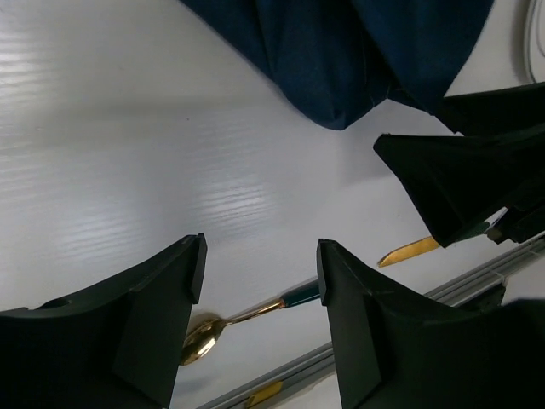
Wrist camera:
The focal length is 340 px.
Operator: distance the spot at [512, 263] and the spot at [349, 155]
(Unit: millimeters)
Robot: approximately 443 mm
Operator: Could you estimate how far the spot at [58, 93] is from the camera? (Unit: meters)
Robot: approximately 0.169 m
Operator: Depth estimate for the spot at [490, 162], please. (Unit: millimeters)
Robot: approximately 164 mm
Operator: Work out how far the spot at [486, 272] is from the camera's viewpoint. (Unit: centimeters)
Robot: approximately 50.8 cm
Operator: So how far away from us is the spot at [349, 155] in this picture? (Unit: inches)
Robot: approximately 11.2 in
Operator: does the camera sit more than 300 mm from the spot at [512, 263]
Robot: yes
